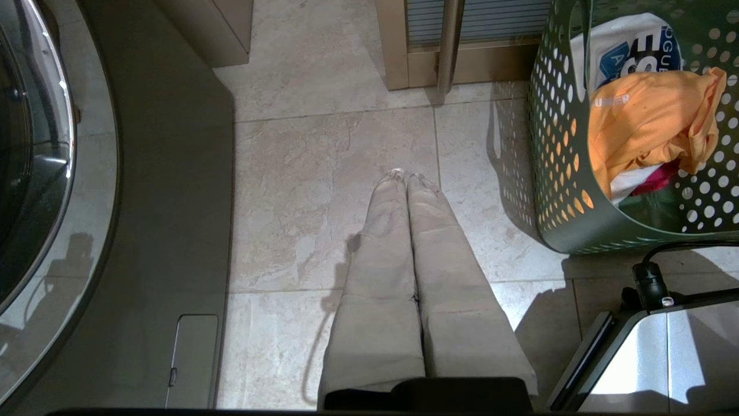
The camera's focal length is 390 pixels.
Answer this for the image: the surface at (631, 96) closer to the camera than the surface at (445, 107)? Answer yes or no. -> Yes
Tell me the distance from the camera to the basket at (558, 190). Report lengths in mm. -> 493
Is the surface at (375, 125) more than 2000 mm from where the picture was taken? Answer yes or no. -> No
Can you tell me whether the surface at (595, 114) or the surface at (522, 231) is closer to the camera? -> surface at (595, 114)
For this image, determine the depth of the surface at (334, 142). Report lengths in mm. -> 743
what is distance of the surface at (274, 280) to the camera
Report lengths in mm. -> 683
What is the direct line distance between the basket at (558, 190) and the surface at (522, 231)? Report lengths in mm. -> 177
